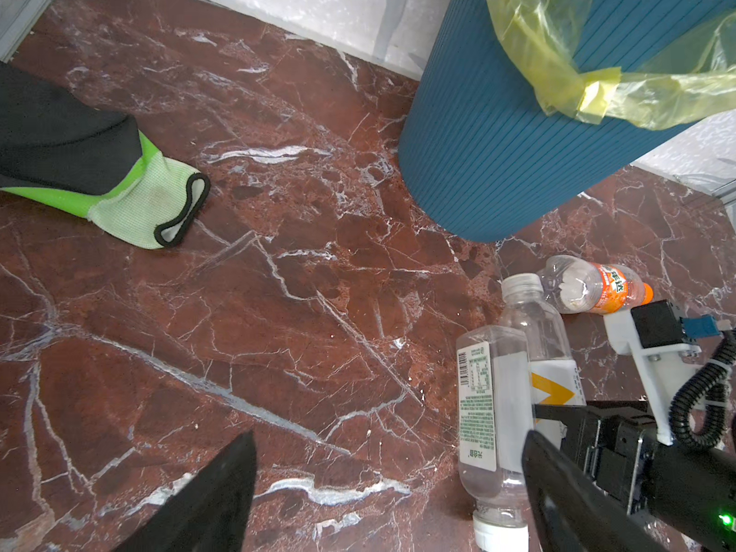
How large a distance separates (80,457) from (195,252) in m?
0.150

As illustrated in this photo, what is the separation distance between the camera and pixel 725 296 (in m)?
0.496

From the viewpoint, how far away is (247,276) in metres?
0.284

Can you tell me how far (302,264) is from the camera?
0.303m

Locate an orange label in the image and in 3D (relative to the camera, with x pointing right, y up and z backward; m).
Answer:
[612, 290], at (0.276, -0.015, -0.331)

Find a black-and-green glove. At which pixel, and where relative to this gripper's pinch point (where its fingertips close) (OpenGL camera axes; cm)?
[44,143], offset (-25.8, 14.8, -16.7)

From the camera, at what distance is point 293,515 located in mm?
235

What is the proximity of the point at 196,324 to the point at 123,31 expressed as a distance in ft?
0.994

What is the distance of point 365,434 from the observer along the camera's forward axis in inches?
10.52

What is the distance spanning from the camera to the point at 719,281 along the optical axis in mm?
504

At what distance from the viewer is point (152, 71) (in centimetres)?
32.8

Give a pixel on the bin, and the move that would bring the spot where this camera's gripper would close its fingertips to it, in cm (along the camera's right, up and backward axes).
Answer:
[484,158], offset (9.7, 14.8, -17.2)

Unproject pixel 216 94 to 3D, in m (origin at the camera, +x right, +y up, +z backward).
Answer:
(-0.160, 0.181, -0.341)

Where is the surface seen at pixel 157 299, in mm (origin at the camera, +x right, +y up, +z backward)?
(-167, -17, -259)

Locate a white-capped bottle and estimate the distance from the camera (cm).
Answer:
(488,406), 24.8 cm

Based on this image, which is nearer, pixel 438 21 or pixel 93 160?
pixel 93 160

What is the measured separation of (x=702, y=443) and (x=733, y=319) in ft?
1.641

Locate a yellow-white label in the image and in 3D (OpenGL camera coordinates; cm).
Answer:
[556, 383], at (16.7, -8.8, -26.2)

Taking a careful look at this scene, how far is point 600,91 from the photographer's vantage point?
15.7 cm

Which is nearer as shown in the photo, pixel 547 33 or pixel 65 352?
pixel 547 33

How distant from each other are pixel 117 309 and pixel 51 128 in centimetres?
14.8
